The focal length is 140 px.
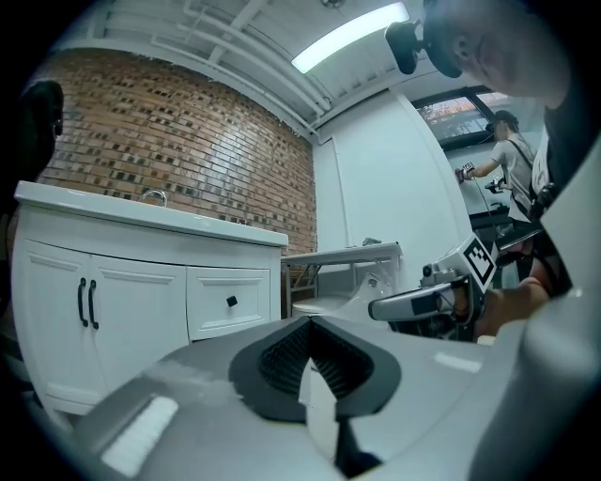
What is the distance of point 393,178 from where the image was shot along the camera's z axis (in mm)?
1099

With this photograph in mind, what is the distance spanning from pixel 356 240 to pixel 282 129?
4.938ft

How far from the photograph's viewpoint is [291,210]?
1314mm

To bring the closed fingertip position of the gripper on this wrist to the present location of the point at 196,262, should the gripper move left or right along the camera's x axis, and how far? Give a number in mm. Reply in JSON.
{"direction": "left", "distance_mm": 324}

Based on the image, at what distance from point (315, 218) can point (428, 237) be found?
1.10 metres

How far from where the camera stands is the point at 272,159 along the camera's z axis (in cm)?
123.2

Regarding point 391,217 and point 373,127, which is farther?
point 373,127

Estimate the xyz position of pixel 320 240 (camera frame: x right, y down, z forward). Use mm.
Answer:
(190, -20, 1507)

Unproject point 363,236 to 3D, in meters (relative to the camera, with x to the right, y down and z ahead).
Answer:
(0.550, -0.060, 1.224)

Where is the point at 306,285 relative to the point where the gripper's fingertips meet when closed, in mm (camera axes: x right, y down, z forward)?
(23, 313, 1088)

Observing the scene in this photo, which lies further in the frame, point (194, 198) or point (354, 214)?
point (354, 214)

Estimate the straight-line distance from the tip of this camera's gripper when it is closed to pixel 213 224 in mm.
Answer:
401

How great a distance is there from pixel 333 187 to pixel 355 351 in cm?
160.4

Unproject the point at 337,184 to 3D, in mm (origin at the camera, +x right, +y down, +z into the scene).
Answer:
(377, -636, 1460)

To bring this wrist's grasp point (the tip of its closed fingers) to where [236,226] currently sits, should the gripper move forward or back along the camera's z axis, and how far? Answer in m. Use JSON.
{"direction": "forward", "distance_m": 0.325}

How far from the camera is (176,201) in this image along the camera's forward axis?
0.65 m

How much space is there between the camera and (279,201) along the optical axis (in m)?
1.23

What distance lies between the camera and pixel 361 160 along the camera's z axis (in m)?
1.31

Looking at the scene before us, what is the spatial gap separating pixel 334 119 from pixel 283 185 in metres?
1.36

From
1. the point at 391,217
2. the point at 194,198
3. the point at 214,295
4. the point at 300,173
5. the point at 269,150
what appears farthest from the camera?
the point at 300,173

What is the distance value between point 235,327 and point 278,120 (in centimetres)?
197.8

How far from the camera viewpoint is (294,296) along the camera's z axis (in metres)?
1.10

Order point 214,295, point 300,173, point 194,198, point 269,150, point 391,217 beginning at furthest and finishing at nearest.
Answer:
point 300,173, point 269,150, point 391,217, point 194,198, point 214,295

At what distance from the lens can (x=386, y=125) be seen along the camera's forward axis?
3.762 feet

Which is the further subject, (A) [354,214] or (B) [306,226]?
(B) [306,226]

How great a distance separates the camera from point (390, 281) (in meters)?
0.68

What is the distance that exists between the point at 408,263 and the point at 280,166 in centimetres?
143.5
